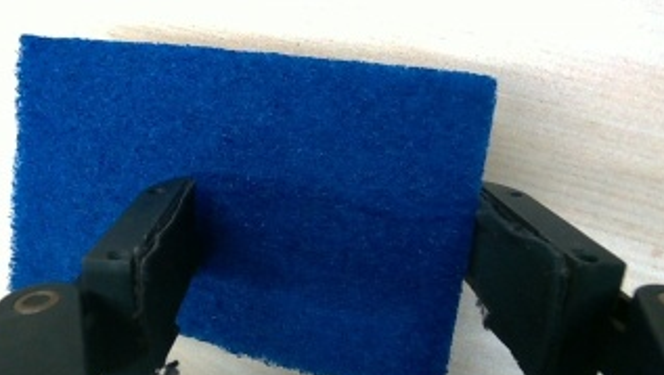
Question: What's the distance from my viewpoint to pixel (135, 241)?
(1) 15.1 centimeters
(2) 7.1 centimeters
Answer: (2) 7.1 centimeters

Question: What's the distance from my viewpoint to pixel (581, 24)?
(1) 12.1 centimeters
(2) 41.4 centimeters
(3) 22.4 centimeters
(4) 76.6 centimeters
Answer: (1) 12.1 centimeters

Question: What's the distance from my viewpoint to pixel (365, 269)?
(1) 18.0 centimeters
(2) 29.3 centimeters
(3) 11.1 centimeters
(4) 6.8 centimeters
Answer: (3) 11.1 centimeters

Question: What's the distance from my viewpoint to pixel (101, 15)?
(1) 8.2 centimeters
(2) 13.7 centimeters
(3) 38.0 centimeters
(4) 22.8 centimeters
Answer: (2) 13.7 centimeters

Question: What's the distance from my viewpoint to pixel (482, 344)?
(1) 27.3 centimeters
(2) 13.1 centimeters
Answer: (2) 13.1 centimeters

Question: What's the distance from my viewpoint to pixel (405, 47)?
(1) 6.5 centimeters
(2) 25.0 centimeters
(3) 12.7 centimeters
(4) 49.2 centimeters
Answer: (3) 12.7 centimeters

